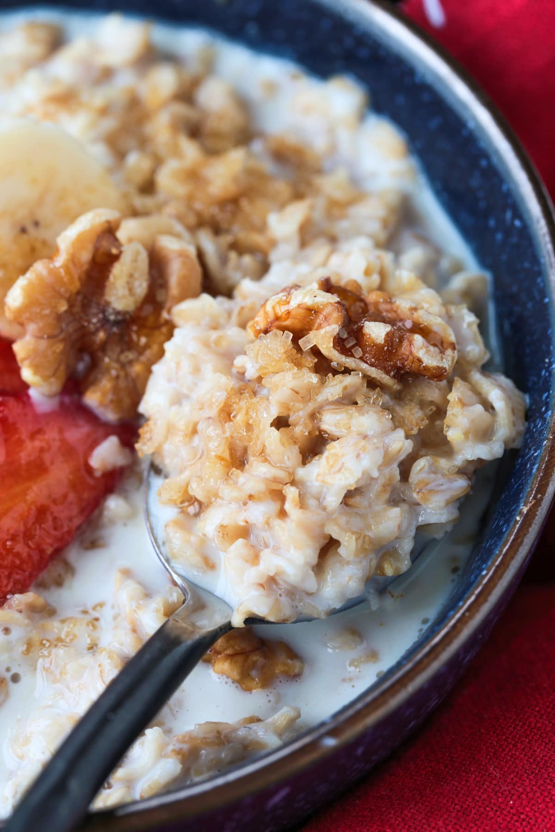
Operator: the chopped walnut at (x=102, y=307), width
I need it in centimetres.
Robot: 2.6
